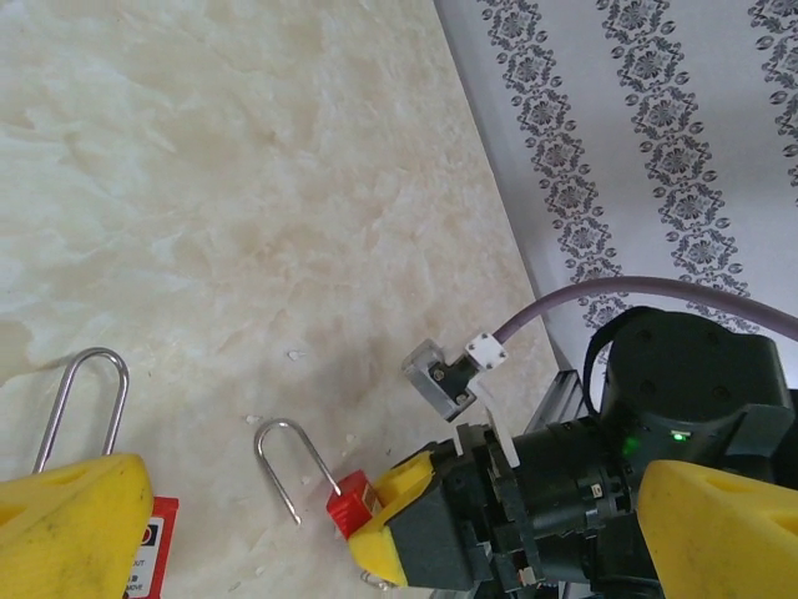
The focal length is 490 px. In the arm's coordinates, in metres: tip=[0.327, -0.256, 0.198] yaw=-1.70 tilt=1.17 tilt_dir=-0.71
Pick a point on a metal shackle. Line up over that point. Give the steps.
Metal shackle: pixel (109, 355)
Where the gripper would land: (37, 500)
Gap right in the picture ≈ 0.010 m
Gap up in the picture ≈ 0.063 m
Picture right, in the arm's axes = (cos(yaw), sin(yaw)) = (cos(-1.70), sin(-1.70)) = (-0.129, -0.992)
Picture up, in the arm's axes = (-sin(yaw), cos(yaw)) = (0.992, -0.129)
Move = gap right × picture right + gap up × picture up = 0.010 × (-0.129, -0.992) + 0.063 × (0.992, -0.129) = (0.061, -0.018) m
New position = tip + move = (0.327, -0.256) + (0.061, -0.018) = (0.388, -0.274) m
Distance to move = √(0.061² + (-0.018)²) = 0.064 m
Lined up already (within 0.02 m)? 0.064 ≥ 0.02, so no
